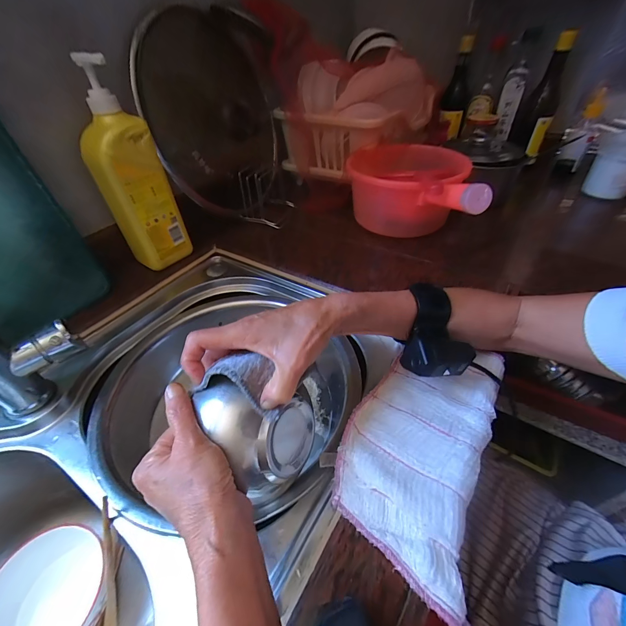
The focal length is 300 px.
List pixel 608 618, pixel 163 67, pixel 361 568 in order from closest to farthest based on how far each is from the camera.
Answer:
pixel 361 568
pixel 608 618
pixel 163 67

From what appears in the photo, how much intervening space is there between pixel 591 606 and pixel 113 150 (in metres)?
0.71

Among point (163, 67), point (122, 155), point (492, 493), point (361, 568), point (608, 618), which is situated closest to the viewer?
point (361, 568)

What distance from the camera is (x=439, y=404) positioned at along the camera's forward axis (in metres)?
0.31

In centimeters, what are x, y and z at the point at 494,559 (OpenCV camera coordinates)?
(24.5, 33.3, 40.8)

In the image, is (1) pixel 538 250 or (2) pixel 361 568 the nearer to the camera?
(2) pixel 361 568

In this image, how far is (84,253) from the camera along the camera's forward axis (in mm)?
446

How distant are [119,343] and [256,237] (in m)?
0.30

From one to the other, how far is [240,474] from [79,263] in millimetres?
398

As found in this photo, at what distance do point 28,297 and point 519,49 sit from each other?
0.98 m

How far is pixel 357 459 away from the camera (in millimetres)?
279

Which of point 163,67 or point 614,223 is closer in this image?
point 163,67

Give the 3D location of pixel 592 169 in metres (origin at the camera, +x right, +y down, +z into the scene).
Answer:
(0.578, -0.296, 0.626)

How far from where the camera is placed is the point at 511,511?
0.43 metres

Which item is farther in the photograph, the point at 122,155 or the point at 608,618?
the point at 122,155

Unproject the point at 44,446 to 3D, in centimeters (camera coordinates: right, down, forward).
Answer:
(-29.7, 14.8, 33.5)

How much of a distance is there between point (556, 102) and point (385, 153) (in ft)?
1.33

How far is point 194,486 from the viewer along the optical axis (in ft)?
0.64

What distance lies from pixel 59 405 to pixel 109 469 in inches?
4.92

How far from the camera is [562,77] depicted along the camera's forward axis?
2.021ft

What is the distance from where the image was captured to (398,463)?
0.887 feet

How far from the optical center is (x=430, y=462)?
26.6 cm

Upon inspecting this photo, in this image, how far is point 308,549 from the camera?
0.24m
